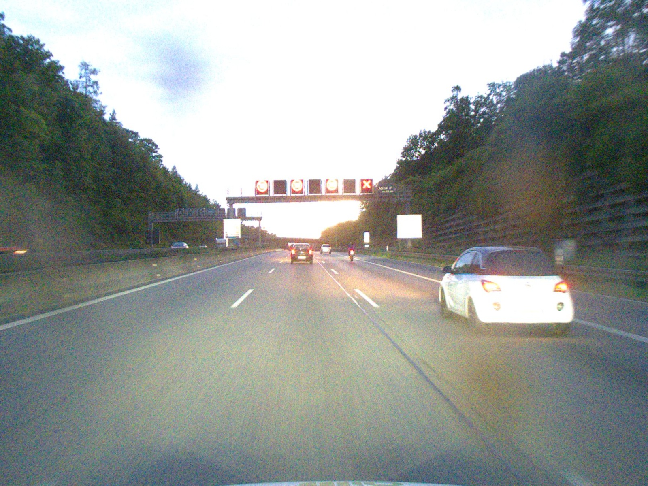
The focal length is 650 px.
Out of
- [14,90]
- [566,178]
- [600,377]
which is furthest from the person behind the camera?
[14,90]

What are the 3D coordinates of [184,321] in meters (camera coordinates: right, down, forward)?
(-2.72, 1.46, 12.72)

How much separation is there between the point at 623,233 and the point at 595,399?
2527cm

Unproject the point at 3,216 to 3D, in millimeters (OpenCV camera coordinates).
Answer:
(-33958, -2726, 68944)

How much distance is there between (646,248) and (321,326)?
20.2m

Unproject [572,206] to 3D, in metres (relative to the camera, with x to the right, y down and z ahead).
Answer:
(13.40, -1.88, 35.36)

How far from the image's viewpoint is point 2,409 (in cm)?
611

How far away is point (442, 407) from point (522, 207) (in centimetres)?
4017

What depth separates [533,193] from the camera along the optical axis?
41.2 m

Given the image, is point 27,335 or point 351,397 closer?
point 351,397

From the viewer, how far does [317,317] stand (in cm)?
1360

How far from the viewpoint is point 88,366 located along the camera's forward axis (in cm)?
822

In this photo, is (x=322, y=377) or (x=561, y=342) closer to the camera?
(x=322, y=377)

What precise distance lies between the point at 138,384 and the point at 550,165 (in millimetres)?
37436

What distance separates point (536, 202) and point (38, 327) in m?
34.6

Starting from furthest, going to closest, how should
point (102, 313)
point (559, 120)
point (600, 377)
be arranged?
1. point (559, 120)
2. point (102, 313)
3. point (600, 377)

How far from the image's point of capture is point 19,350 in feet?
30.6

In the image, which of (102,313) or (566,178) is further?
(566,178)

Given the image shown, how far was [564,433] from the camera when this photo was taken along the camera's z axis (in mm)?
5450

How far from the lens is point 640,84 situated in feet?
107

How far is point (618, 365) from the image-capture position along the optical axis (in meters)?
8.44

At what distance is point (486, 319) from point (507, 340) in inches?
29.5

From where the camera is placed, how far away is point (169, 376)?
24.8 feet
